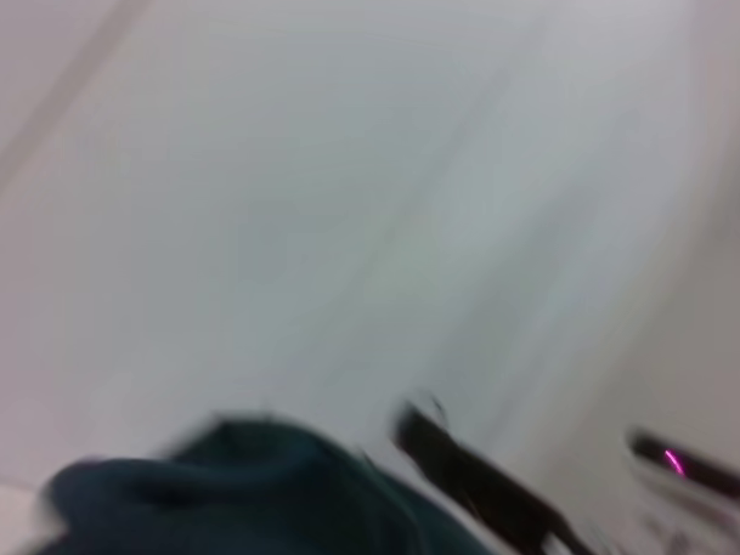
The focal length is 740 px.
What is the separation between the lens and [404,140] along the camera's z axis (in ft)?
2.319

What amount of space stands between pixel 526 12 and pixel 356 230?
0.942 ft

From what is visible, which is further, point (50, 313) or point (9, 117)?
point (50, 313)

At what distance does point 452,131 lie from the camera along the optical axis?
0.761 metres

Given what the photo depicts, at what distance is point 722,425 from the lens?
156.2 cm

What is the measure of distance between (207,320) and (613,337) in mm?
1145

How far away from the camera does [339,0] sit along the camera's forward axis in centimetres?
57.1

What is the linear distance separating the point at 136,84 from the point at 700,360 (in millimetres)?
1461

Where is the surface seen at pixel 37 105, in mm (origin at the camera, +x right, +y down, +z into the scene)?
(-195, -101, 435)

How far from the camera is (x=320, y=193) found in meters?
0.652

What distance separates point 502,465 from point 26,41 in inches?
46.61

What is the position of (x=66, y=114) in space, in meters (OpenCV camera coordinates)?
(-0.185, -0.099, 0.451)

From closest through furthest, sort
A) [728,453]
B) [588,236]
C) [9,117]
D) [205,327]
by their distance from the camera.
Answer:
[9,117], [205,327], [588,236], [728,453]

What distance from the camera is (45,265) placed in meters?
0.486

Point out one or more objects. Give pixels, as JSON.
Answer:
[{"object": "bag", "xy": [220, 499]}]

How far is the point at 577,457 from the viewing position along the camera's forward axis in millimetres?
1591

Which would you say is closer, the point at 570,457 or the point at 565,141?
the point at 565,141

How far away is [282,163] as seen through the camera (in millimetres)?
603
